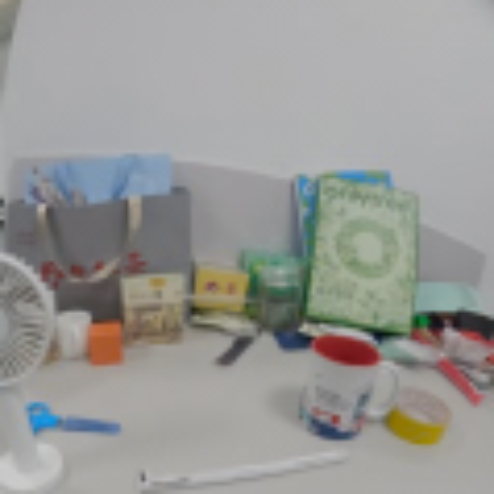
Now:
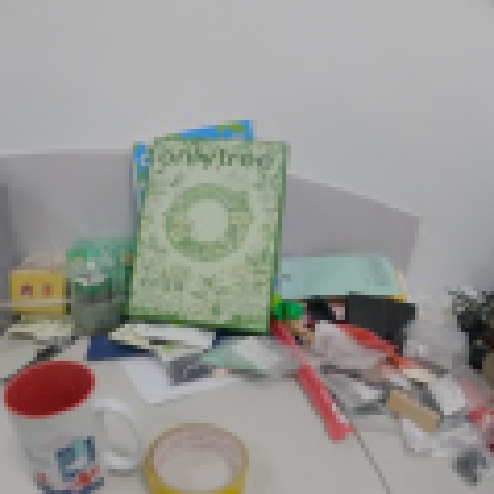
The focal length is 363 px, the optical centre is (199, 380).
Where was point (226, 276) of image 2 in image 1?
[382, 291]
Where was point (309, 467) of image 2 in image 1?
[467, 419]
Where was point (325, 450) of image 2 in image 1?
[471, 410]
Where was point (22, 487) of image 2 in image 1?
[297, 435]
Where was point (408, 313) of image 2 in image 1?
[493, 326]
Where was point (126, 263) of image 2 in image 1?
[301, 274]
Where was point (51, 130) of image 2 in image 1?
[225, 148]
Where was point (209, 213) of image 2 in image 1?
[369, 242]
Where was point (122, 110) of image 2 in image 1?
[286, 143]
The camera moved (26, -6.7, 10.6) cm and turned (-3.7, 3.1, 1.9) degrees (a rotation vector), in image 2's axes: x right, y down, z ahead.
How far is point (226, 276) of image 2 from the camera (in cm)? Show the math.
Same point in image 1: (382, 291)
Lens distortion: too large to triangulate
Depth ≈ 48.8 cm
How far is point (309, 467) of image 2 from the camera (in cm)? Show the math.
Same point in image 1: (467, 419)
Lens distortion: too large to triangulate
Depth ≈ 33.3 cm
